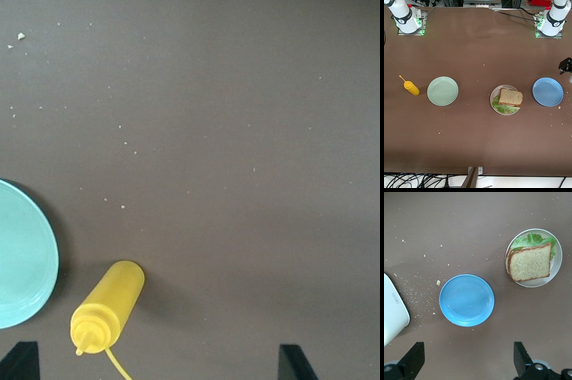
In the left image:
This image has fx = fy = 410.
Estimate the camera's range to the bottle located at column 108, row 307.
38.7 centimeters

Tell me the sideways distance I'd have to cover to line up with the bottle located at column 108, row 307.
left by 6.5 centimeters

